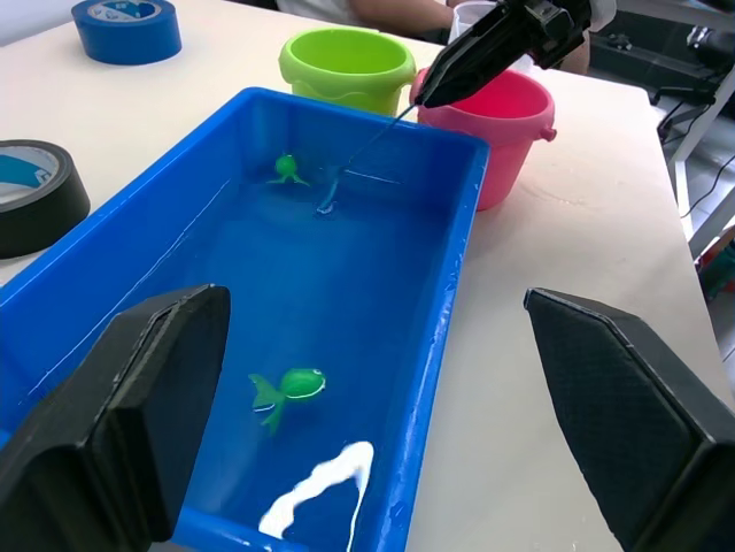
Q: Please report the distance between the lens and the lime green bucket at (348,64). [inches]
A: 16.7 in
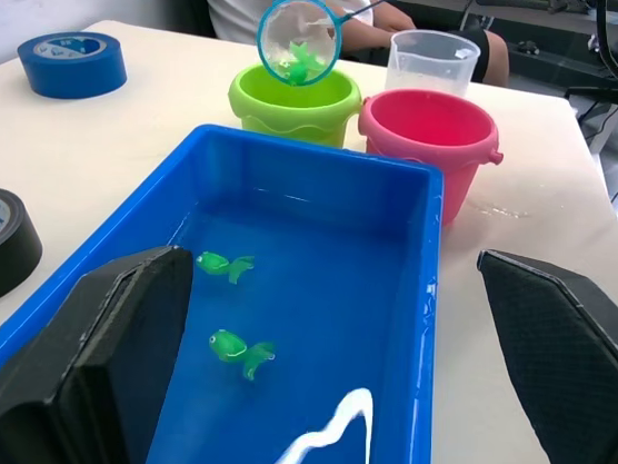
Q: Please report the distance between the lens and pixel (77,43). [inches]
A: 22.7 in
